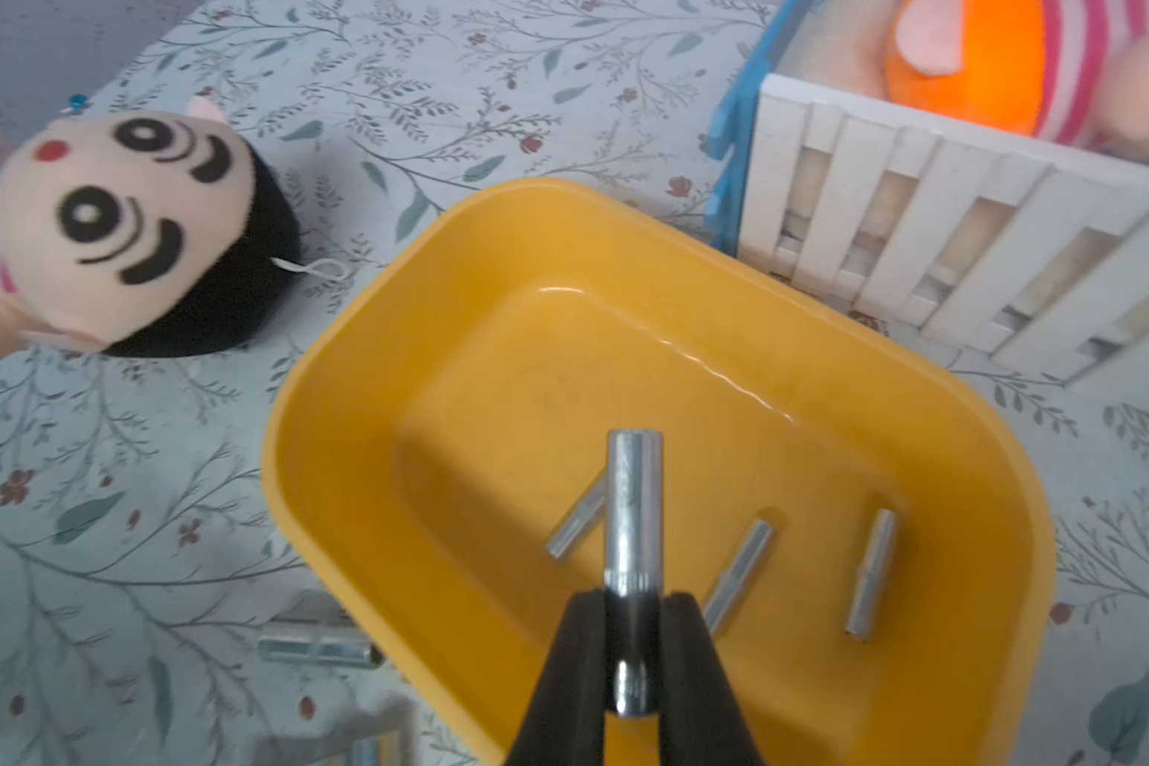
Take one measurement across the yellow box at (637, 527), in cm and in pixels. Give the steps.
Real span ~ 24.8 cm
Opposite edges: (303, 358), (1018, 720)
Span in pixels = sqrt((1018 - 303)**2 + (720 - 358)**2) = 801 px
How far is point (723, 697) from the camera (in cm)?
6.8
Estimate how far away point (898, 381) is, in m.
0.18
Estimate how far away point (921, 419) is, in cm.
18.0
